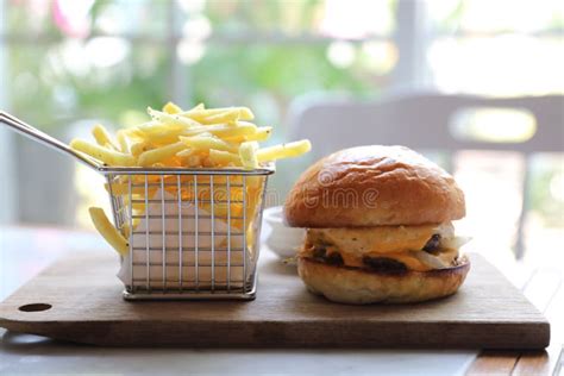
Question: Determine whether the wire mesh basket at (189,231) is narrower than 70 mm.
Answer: no

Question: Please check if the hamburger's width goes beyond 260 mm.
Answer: no

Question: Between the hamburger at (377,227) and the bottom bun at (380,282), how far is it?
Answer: ~33 mm

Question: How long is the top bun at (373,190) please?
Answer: ~101 mm

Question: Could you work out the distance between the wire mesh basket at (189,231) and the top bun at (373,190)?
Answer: ~115 mm

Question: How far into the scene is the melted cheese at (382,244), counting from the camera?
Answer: ~721 mm

